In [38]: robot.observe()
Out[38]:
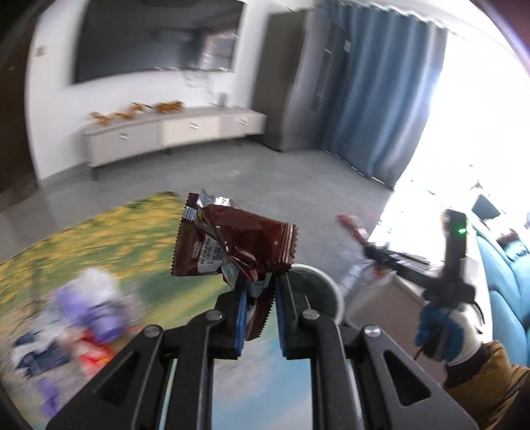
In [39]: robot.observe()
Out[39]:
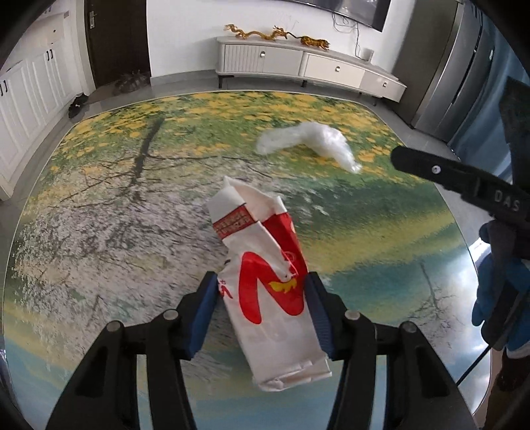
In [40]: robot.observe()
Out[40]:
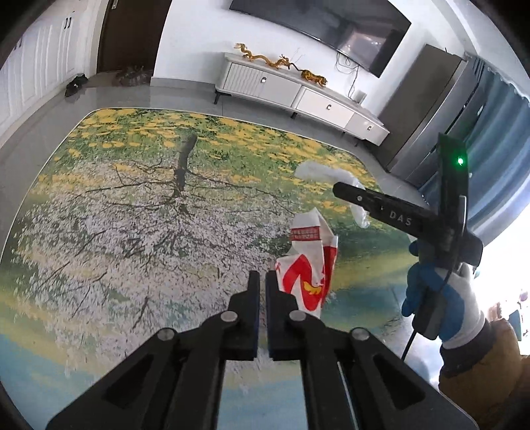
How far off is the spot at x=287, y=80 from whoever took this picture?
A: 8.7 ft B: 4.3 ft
B
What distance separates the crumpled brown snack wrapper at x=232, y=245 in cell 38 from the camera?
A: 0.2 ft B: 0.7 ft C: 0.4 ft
C
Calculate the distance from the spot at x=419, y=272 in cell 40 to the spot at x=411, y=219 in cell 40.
0.2 ft.
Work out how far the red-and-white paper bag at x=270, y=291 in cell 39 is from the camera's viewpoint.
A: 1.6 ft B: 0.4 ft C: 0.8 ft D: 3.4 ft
B
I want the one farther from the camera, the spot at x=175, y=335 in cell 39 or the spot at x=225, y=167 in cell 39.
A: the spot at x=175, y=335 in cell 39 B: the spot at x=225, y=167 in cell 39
B
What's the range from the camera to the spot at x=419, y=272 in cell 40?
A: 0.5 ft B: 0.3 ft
A
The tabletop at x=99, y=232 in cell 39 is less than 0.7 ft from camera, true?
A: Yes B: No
A
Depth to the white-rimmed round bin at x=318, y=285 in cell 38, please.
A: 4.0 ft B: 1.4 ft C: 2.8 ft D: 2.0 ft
D
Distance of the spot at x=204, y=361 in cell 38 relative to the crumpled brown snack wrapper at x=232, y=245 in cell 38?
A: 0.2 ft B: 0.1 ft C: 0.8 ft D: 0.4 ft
A
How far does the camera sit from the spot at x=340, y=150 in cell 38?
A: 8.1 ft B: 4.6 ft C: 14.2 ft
A
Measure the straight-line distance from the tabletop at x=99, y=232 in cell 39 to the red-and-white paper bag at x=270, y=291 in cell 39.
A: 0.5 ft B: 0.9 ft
A
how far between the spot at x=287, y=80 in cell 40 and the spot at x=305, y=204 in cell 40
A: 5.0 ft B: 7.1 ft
A
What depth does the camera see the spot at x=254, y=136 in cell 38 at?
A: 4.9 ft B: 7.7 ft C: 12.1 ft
B
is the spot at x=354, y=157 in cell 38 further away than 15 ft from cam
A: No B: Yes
A
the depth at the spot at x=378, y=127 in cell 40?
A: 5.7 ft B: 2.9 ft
A
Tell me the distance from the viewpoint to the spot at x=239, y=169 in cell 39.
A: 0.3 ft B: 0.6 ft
B
